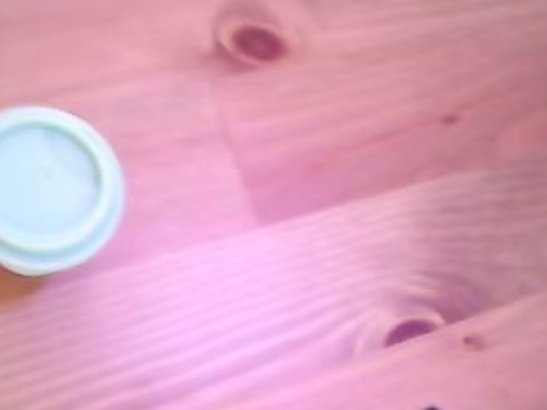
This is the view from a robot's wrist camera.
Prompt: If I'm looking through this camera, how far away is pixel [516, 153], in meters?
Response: 0.264 m

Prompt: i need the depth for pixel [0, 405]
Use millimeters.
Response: 183 mm

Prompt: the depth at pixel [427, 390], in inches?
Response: 8.9 in

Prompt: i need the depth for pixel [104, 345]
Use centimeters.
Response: 19.6 cm

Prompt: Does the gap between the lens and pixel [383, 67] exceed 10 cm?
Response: yes

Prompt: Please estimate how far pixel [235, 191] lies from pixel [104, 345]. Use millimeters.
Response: 60 mm

